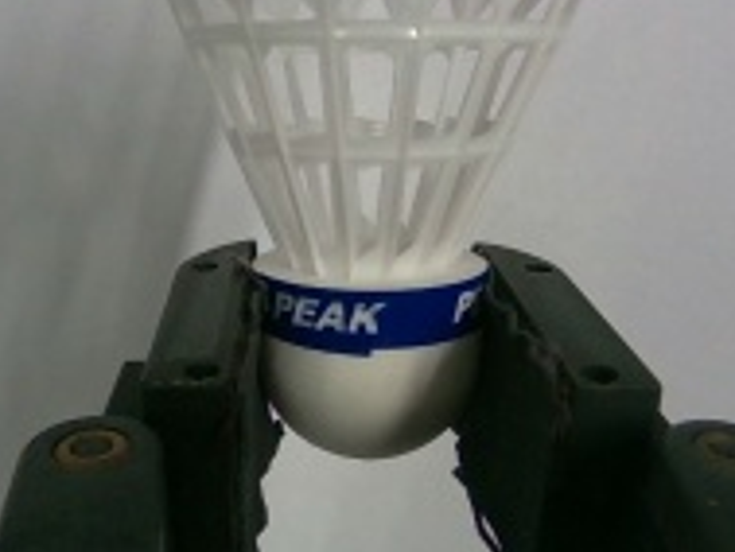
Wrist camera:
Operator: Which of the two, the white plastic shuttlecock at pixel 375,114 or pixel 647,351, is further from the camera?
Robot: pixel 647,351
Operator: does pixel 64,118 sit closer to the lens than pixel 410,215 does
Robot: nope
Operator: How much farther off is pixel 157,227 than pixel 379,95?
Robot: ~0.097m
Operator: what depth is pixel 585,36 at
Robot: ~0.195m
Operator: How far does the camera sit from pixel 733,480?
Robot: ~0.069m
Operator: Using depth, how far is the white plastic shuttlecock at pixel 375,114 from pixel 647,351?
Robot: ~0.137m
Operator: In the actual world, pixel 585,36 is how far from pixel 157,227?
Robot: ~0.104m
